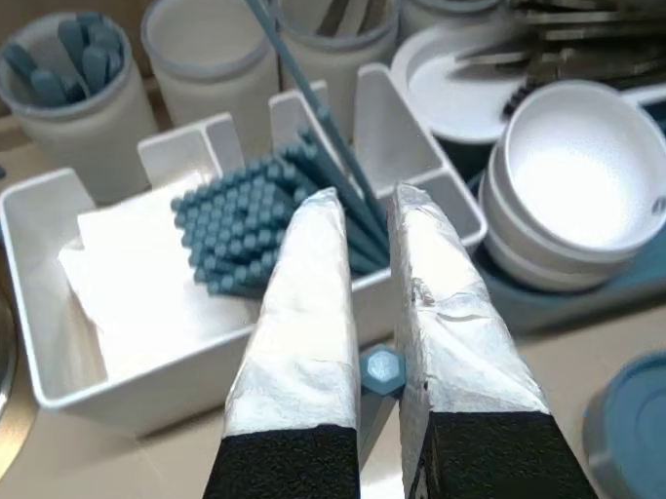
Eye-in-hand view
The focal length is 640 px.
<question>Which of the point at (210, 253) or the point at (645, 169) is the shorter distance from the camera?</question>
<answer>the point at (210, 253)</answer>
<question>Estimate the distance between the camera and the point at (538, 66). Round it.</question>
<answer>44cm</answer>
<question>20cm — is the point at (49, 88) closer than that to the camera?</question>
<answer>no</answer>
